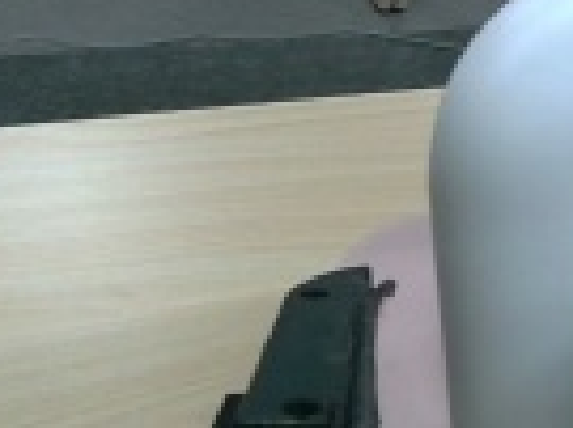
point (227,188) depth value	0.394 meters
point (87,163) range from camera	0.401 meters
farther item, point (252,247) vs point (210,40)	point (210,40)
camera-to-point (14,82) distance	1.522 meters
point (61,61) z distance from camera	1.579 meters
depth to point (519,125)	0.086 meters
